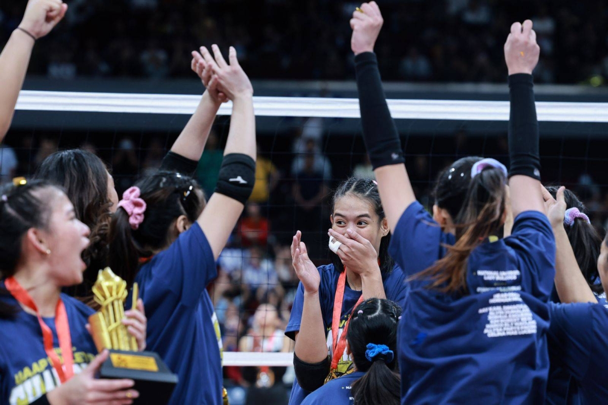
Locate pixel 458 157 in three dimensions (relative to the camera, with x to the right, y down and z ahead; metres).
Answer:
(2.57, -0.74, 23.22)

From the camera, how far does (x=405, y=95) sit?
76.5 ft

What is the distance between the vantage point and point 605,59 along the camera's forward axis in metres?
29.0

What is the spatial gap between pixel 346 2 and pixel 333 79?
492 cm

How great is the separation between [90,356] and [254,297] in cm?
1383

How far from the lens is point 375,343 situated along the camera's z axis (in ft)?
19.7

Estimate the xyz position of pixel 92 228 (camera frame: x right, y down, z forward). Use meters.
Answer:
(-0.94, 0.12, 6.22)

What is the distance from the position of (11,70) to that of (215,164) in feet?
48.0

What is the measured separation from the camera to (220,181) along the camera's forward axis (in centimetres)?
503

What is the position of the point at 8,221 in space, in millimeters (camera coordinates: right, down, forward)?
(-997, 63, 4727)

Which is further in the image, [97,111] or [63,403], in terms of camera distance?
[97,111]

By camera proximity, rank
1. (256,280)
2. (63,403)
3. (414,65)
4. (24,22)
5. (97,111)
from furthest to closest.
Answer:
(414,65) → (256,280) → (97,111) → (24,22) → (63,403)

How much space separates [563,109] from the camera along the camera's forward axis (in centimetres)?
1000

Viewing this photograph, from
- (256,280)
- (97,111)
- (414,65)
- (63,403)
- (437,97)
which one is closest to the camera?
(63,403)

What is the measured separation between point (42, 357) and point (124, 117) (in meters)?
14.6

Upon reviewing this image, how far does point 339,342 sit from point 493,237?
2.20m

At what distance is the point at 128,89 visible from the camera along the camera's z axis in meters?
23.4

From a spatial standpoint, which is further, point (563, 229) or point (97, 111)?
point (97, 111)

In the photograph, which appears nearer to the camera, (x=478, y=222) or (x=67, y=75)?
(x=478, y=222)

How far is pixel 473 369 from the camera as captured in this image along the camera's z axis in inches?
187

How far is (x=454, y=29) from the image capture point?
30.3 m

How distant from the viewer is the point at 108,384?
418 centimetres

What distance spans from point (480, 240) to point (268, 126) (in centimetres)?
1843
